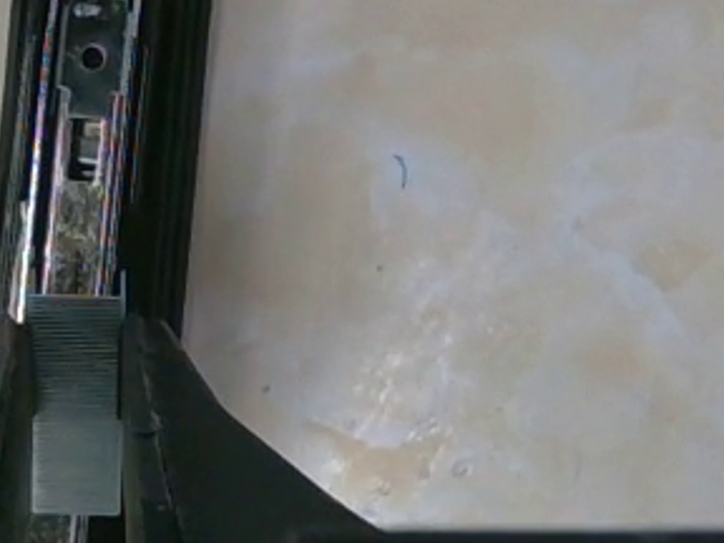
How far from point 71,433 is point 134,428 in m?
0.041

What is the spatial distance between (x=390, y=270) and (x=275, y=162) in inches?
1.20

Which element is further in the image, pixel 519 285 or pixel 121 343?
pixel 519 285

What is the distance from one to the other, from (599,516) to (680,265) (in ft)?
0.167

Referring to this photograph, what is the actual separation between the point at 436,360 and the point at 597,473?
0.123 ft

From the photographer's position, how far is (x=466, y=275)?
0.716 ft

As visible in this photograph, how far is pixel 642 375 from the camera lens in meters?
0.225

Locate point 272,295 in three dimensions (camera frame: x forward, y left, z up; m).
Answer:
(0.215, 0.018, -0.005)

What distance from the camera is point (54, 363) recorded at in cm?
14.0

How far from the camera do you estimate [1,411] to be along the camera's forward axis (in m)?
0.103

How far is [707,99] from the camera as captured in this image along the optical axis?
0.716 feet

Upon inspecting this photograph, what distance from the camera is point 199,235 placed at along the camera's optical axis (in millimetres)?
212

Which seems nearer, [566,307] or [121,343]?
[121,343]

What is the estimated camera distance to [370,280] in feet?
0.710

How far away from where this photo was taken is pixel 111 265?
181mm

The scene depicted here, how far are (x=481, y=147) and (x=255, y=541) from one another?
0.147 m

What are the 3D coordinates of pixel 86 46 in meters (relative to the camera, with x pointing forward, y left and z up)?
(0.175, 0.046, 0.037)

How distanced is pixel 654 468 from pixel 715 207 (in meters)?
0.051

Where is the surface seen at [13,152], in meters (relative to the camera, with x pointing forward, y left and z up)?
(0.197, 0.066, 0.022)

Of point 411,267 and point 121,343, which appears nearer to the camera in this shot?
point 121,343

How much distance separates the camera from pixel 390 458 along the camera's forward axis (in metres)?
0.222
